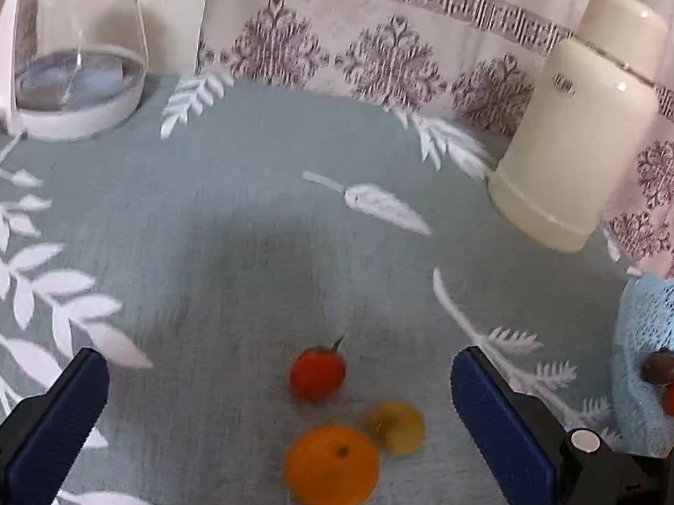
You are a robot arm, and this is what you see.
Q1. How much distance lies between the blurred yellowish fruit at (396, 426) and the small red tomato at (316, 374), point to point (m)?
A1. Roughly 0.045 metres in a straight line.

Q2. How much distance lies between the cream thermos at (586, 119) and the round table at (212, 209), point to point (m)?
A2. Roughly 0.317 metres in a straight line.

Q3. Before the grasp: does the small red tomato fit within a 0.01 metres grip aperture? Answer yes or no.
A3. no

